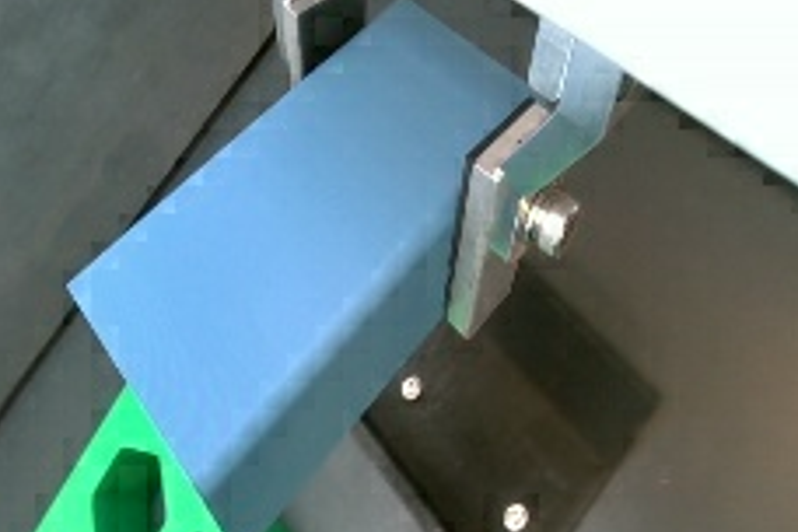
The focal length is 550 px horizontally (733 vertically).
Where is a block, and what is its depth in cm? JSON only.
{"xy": [274, 295], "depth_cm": 11.7}
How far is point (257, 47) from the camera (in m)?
0.408
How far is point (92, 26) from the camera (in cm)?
37.4
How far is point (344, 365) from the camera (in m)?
0.118
